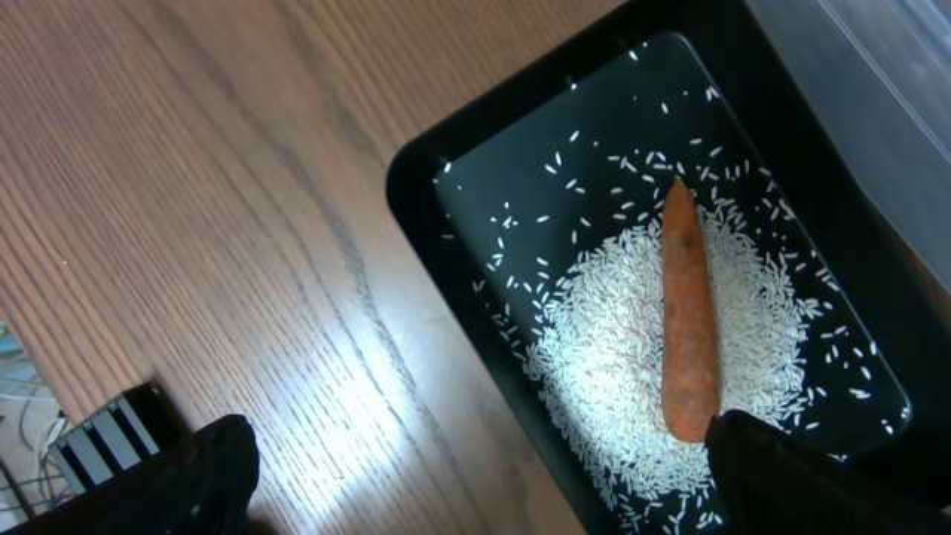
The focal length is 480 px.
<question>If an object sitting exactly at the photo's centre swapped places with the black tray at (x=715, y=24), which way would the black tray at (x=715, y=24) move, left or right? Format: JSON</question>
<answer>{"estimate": "left"}</answer>
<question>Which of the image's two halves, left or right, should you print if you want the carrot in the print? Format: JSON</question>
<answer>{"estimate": "right"}</answer>
